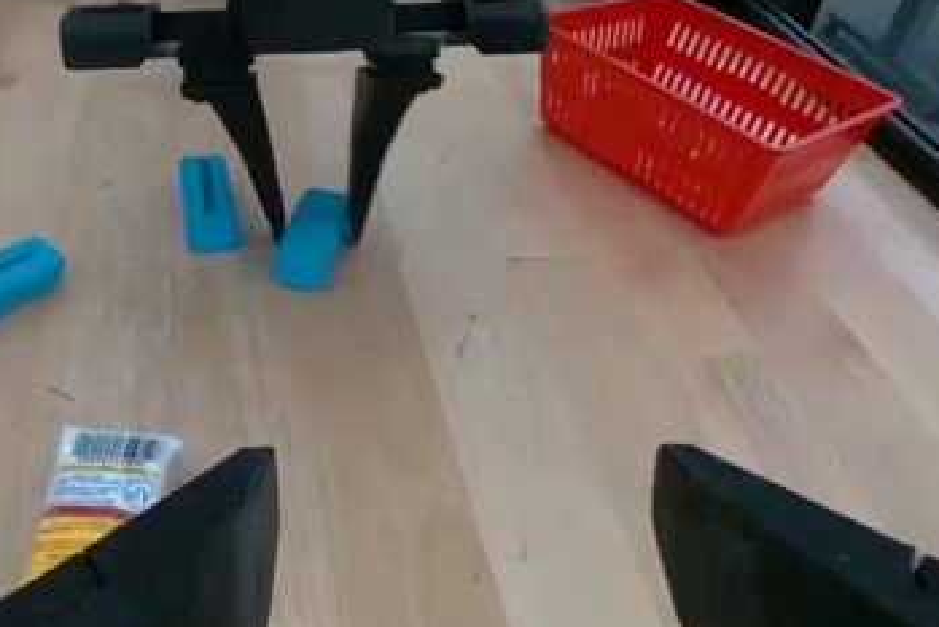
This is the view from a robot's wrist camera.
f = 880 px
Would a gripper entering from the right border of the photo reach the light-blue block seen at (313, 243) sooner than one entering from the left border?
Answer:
No
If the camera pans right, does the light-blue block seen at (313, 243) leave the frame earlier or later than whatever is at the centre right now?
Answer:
Earlier
